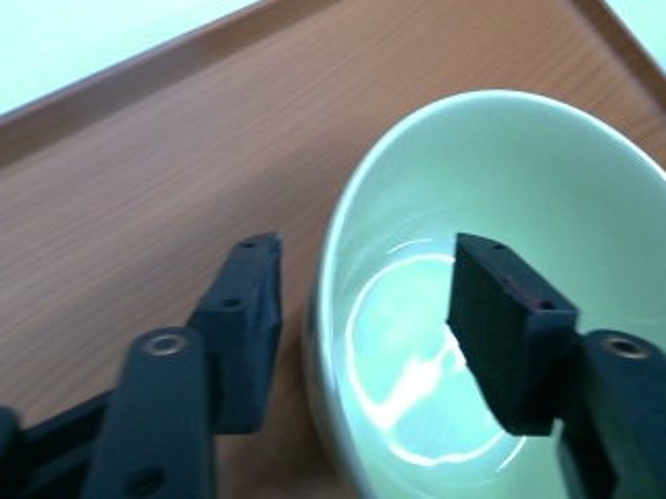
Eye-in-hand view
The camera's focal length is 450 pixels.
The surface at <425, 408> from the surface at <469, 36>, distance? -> ~17.2 centimetres
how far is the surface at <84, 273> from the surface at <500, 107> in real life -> roughly 12.2 centimetres
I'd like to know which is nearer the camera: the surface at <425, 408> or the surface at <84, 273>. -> The surface at <84, 273> is nearer.
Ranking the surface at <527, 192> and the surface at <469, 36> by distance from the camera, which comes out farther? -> The surface at <469, 36> is farther.
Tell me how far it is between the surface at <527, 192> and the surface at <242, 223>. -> Estimated: 9.1 centimetres.
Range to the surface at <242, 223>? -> 14.8 centimetres or so.
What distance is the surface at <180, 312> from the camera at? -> It's about 13.3 centimetres away.
